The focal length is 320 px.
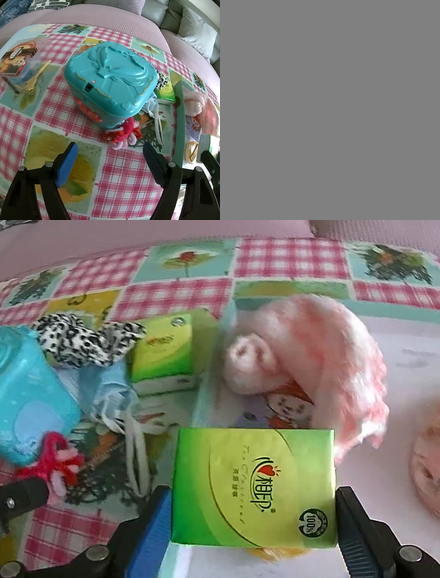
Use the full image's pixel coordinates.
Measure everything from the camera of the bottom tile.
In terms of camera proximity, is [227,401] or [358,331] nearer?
[358,331]

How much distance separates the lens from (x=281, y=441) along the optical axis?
0.12m

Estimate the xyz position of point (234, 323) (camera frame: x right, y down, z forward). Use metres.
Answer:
(0.011, -0.060, 0.247)

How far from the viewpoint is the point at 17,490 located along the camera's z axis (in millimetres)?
140

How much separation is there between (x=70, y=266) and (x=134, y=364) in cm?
29.2

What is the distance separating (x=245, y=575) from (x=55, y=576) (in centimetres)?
11.4

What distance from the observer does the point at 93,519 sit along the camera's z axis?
0.19 m

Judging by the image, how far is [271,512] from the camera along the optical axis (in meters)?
0.10

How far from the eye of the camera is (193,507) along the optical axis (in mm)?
111

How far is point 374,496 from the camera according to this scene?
6.40 inches

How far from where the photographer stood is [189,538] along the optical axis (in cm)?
10.7

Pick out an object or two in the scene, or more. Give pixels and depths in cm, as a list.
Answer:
- green tissue pack (253,488): 11.0 cm

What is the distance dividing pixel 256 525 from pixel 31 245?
73.6 cm

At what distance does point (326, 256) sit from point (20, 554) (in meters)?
0.40

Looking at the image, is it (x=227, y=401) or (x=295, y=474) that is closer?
(x=295, y=474)

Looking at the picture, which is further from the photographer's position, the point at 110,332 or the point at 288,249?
the point at 288,249

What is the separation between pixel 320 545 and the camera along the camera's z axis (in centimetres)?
9.9

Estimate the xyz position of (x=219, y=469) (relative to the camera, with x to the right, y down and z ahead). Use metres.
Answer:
(0.000, 0.026, 0.114)
